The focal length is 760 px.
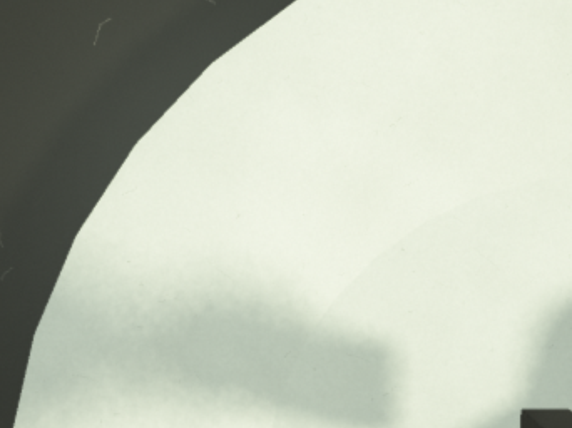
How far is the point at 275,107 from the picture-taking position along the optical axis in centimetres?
15.0

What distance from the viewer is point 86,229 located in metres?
0.147

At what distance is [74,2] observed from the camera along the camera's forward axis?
0.159 m

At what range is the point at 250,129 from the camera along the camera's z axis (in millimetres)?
150

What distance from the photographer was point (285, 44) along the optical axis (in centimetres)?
14.8

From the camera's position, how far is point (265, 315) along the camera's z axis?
0.159 m

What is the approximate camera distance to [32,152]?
160mm

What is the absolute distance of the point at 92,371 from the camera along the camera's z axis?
0.150m

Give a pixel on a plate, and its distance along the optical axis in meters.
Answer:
[410, 251], 0.164 meters
